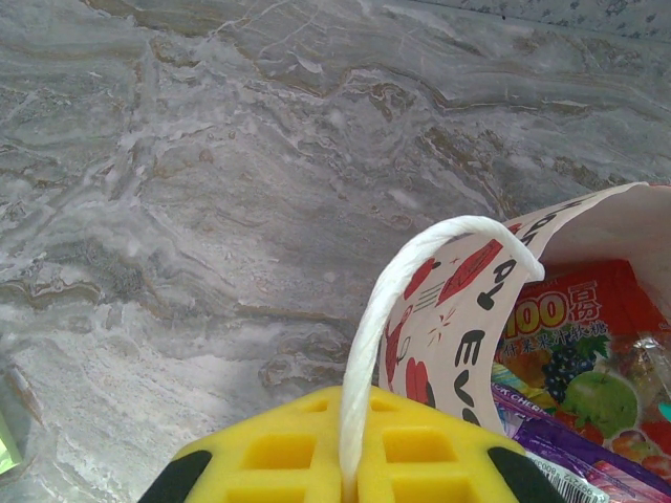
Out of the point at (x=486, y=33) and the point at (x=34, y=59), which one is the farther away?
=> The point at (x=486, y=33).
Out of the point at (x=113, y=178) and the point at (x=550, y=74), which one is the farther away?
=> The point at (x=550, y=74).
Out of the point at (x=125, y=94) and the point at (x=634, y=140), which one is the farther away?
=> The point at (x=634, y=140).
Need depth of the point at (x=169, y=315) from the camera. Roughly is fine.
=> Around 35 cm.
